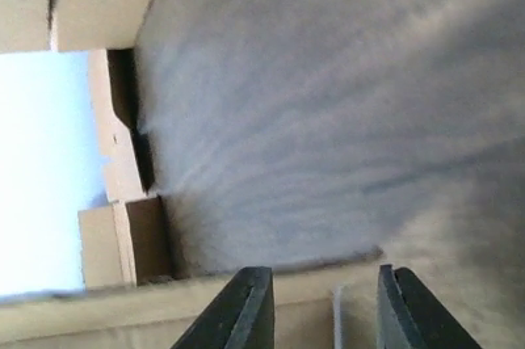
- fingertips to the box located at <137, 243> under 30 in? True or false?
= true
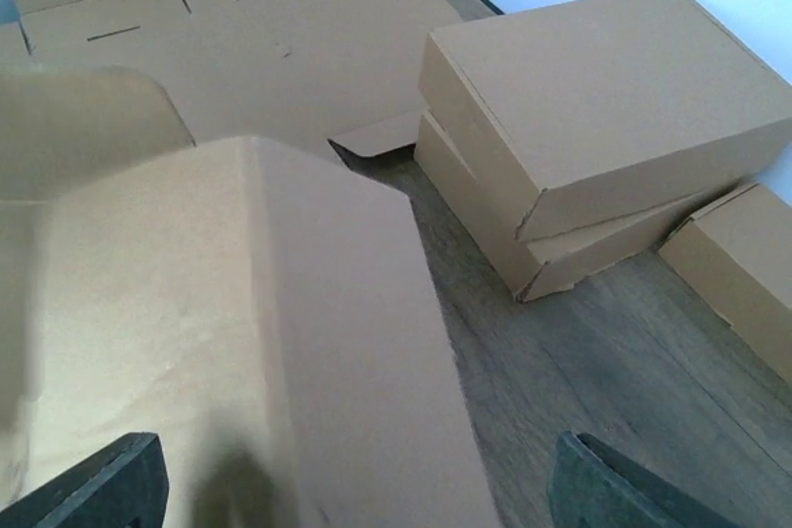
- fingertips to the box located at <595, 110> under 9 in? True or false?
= false
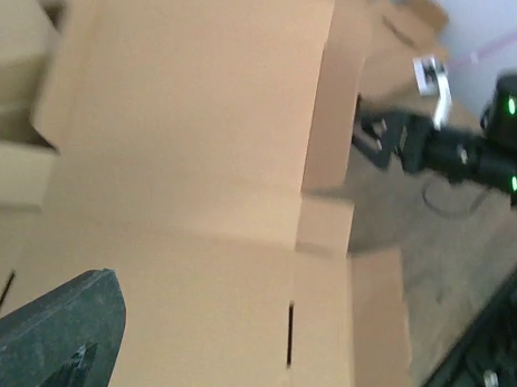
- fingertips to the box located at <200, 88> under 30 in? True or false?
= true
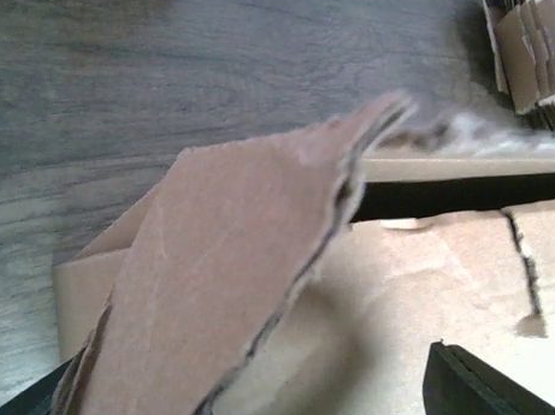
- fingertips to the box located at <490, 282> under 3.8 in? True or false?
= true
